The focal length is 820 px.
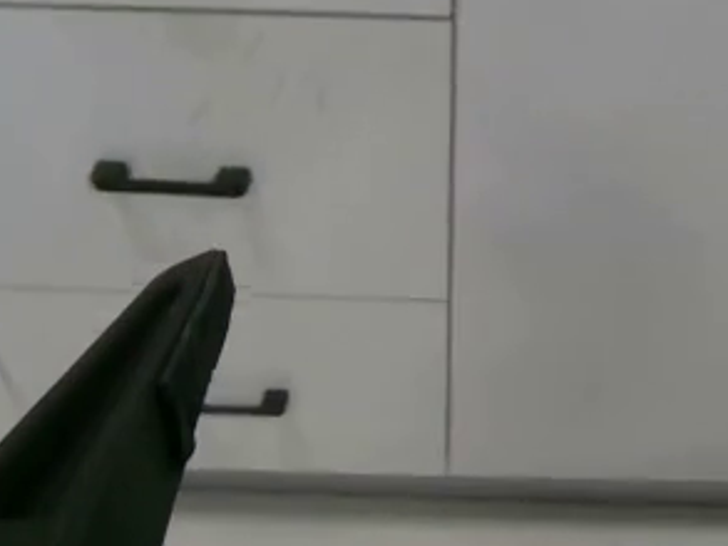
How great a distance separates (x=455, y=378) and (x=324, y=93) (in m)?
0.254

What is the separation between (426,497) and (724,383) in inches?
13.03

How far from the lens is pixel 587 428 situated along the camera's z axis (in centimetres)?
66.4

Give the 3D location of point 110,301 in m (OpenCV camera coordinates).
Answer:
(-0.184, 0.023, 0.641)

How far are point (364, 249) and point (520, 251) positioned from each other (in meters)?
0.109

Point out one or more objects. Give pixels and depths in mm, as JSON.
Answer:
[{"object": "white drawers", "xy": [142, 179], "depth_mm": 549}]

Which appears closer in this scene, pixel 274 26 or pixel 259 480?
pixel 274 26

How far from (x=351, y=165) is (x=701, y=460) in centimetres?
40.9

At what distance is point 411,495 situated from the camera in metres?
0.817

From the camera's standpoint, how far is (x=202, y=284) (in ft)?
0.409

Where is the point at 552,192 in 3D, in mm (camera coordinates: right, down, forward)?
(126, -53, 529)

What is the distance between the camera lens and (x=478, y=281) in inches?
22.89

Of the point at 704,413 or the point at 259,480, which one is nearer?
the point at 704,413

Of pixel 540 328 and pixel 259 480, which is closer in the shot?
pixel 540 328

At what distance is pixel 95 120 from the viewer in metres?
0.547

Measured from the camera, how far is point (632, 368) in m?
0.618

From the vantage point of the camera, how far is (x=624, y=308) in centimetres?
58.2

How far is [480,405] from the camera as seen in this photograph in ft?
2.162
